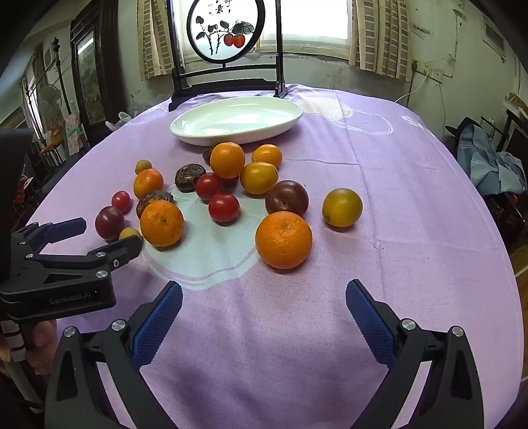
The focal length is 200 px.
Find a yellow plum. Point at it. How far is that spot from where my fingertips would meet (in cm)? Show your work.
Where the fingertips would meet: at (266, 280), depth ≈ 12.9 cm
Yellow plum: at (342, 207), depth ≈ 17.4 cm
Ahead = object depth − fingertip depth = 17.4 − 12.9 = 4.5 cm
Right of the fingertips ≈ 6.9 cm
Down from the fingertips ≈ -5.2 cm
Total distance = √(ahead² + right² + down²) = √(4.5² + 6.9² + (-5.2)²) = 9.7 cm
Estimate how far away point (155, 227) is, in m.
0.163
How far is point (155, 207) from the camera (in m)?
0.168
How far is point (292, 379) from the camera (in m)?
0.106
